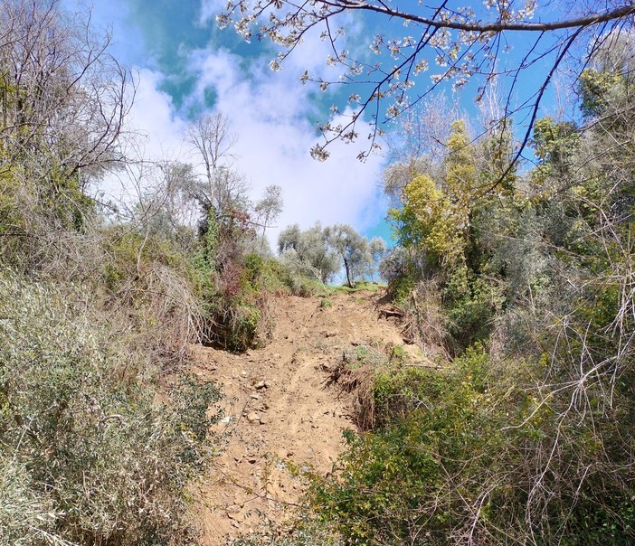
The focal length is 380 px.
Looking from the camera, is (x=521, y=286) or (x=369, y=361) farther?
(x=521, y=286)

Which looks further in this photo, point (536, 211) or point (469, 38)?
point (536, 211)

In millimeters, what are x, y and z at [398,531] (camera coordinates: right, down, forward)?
(641, 2051, 3006)

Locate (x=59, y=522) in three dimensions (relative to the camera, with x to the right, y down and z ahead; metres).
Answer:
(-2.01, 1.94, 2.96)

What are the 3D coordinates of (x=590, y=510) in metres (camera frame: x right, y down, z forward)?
(1.96, 1.71, 2.74)

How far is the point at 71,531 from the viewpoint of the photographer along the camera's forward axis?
116 inches

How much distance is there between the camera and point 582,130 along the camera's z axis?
7.59 ft

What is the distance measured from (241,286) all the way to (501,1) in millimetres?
7959

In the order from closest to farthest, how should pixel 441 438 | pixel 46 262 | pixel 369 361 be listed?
pixel 441 438 → pixel 46 262 → pixel 369 361

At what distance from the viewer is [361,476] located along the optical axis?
344 cm

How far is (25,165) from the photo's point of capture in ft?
16.1

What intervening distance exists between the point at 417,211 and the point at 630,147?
872cm

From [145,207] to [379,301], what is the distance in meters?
7.31

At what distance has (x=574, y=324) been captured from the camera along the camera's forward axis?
3.03 m

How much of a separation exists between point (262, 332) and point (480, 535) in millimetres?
6939

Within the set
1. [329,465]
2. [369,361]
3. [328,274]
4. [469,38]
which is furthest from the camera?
[328,274]

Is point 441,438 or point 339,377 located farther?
point 339,377

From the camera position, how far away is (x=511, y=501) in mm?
2842

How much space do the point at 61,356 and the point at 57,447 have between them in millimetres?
713

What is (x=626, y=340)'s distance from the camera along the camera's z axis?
2818 millimetres

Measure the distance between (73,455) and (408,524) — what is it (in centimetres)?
270

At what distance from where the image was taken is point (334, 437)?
6387 millimetres

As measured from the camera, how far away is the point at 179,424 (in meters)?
3.76
